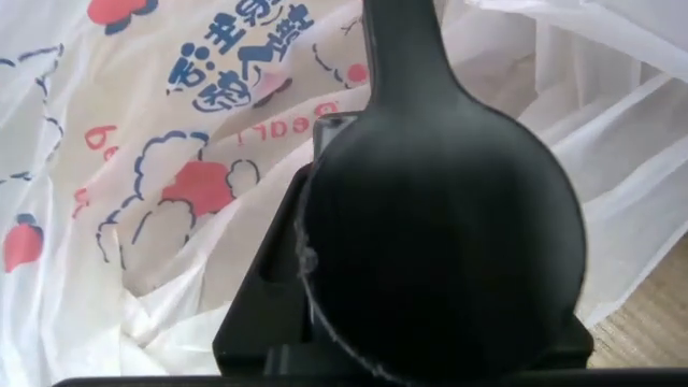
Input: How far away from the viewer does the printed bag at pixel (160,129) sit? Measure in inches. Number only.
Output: 7.8
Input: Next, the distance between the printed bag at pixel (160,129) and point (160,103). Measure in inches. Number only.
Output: 0.6
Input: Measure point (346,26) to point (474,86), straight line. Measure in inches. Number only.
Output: 3.5
